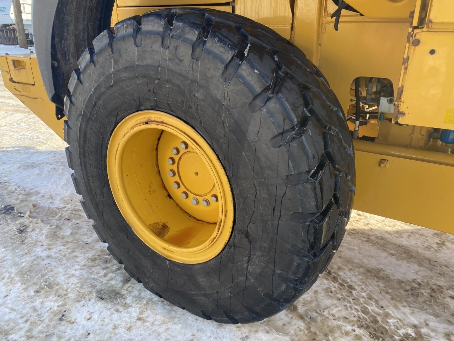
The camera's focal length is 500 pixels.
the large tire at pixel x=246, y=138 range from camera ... 2106 mm
